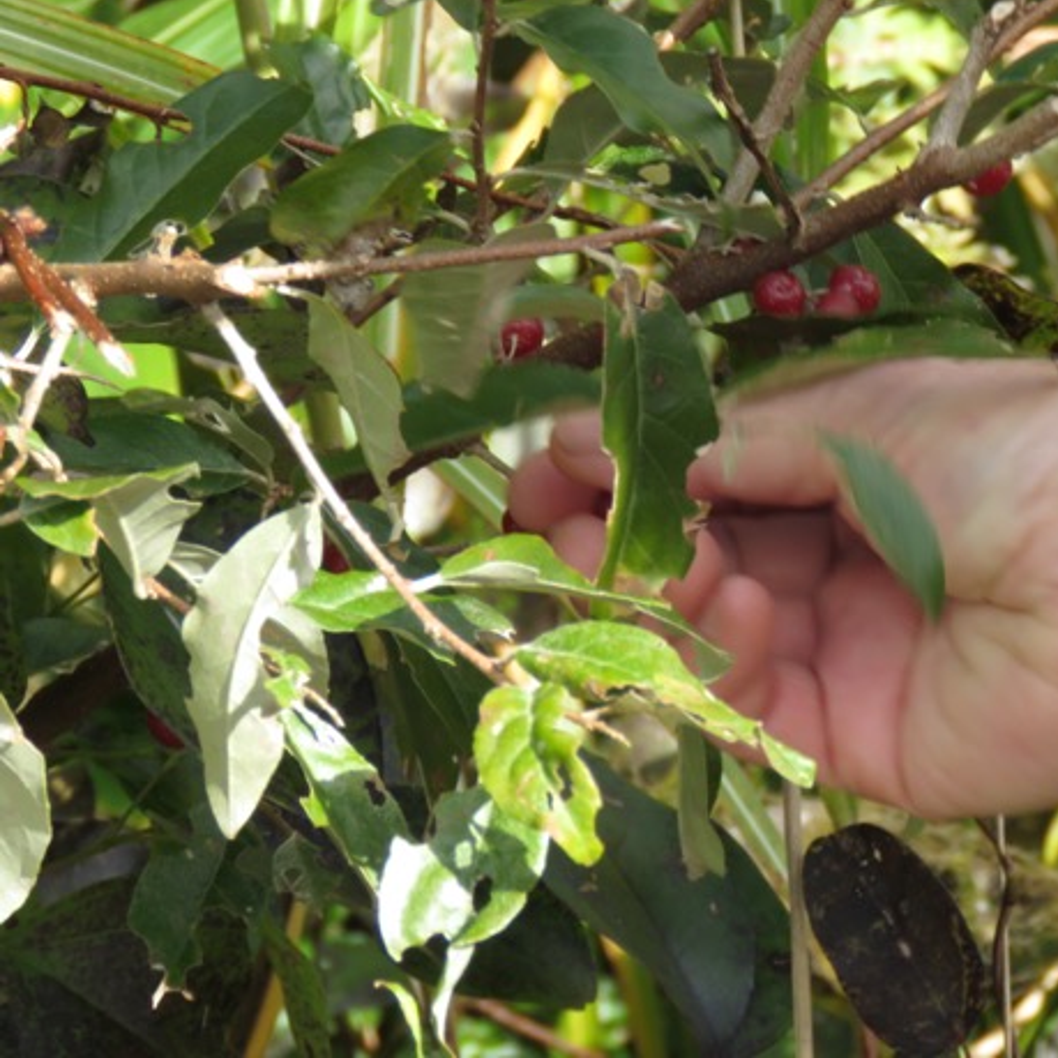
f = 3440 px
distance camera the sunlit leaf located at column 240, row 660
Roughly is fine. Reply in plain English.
The camera is 0.57 metres from the sunlit leaf located at column 240, row 660.

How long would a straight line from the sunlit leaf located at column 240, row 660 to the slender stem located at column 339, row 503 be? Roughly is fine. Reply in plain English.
It's about 0.03 metres.

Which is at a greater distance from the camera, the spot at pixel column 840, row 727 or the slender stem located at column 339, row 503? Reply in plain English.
The spot at pixel column 840, row 727 lies farther out.

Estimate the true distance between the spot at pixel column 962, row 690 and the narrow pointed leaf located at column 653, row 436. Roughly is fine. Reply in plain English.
I get 0.11 metres.

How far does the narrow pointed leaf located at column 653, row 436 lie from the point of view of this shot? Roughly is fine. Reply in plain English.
0.61 metres from the camera.

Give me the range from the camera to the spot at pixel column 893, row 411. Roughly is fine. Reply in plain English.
The depth is 0.69 metres.

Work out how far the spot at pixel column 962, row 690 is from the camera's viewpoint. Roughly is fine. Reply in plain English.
The depth is 0.69 metres.

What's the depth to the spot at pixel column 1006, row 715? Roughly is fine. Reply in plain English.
Looks like 0.68 metres.

